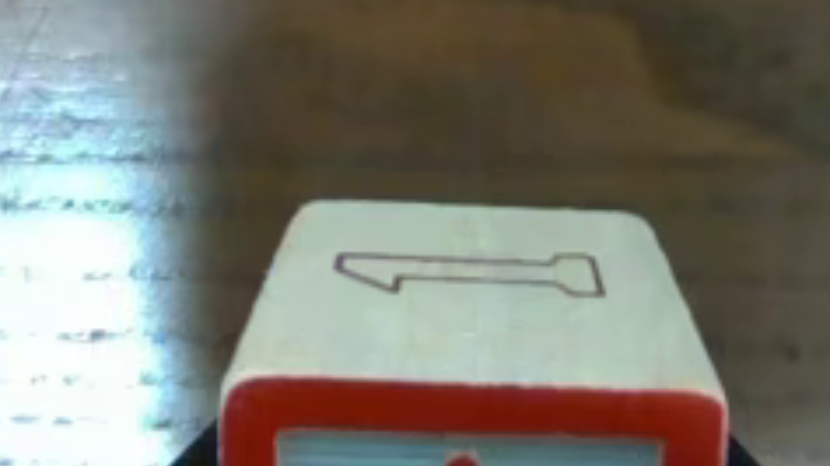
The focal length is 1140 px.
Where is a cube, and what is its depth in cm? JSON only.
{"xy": [471, 404], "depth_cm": 6.6}
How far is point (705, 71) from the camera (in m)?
0.092
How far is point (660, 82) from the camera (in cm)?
9.3
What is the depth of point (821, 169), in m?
0.094
